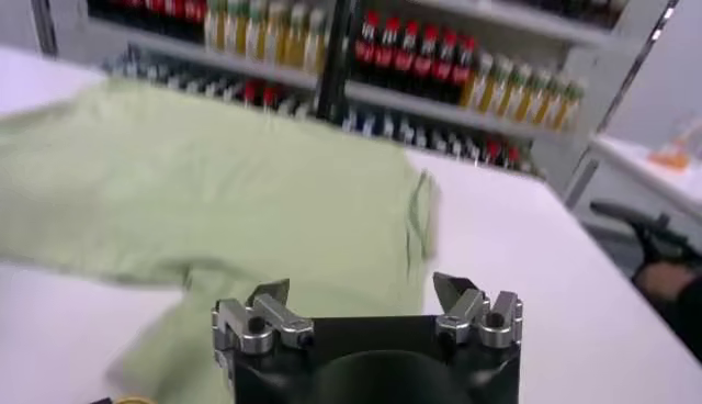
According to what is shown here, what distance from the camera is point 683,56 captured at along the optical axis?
5.658 feet

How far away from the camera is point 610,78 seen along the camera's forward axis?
4.542 feet

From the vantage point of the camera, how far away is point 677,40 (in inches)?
66.26

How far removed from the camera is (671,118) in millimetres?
1906

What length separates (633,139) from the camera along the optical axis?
1.958 m
